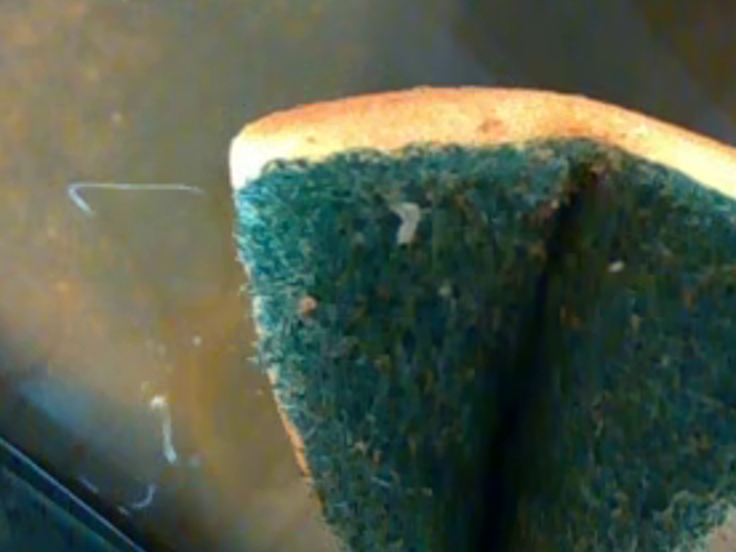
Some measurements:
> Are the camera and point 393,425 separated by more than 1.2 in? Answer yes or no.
yes
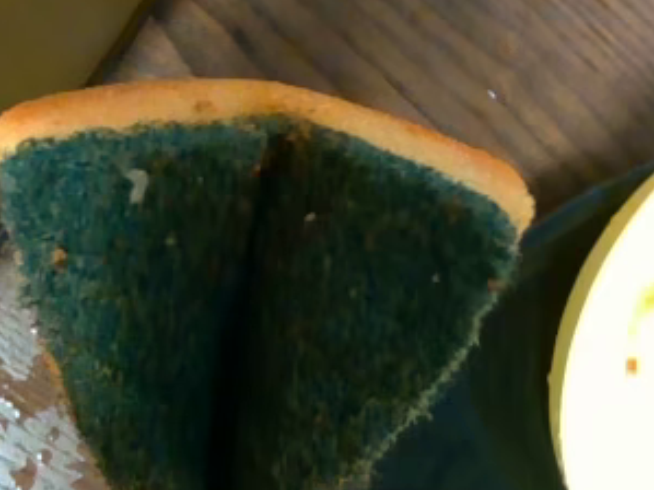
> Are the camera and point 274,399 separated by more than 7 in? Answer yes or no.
no
